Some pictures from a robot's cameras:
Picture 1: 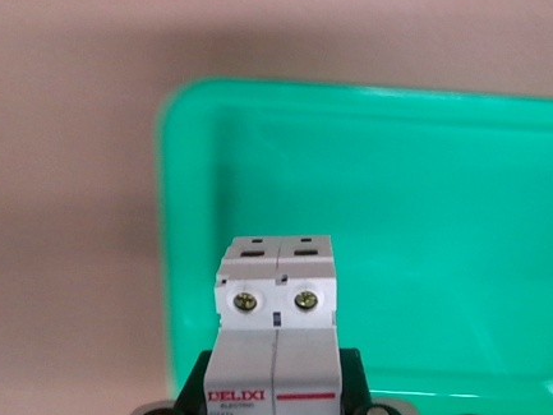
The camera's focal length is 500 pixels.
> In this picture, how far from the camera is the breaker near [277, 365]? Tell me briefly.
It's 5.4 inches away.
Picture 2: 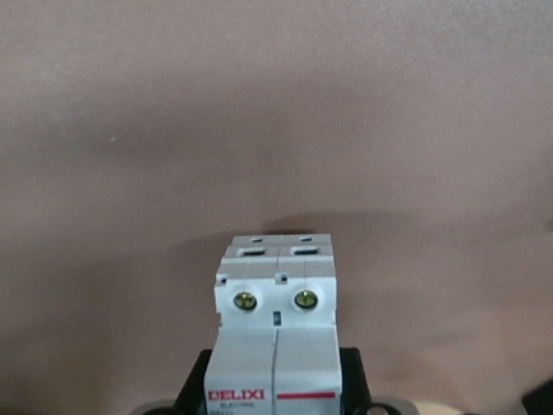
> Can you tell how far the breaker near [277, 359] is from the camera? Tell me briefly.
It's roughly 5.5 inches from the lens.
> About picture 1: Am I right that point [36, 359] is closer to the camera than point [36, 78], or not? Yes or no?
No
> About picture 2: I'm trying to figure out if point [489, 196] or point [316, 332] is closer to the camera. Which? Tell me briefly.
Looks like point [316, 332].
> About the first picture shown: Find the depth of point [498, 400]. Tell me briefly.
Roughly 14.9 inches from the viewpoint.
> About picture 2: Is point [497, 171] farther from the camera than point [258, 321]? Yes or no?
Yes
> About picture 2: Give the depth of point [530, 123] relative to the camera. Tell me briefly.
That's 7.0 inches.
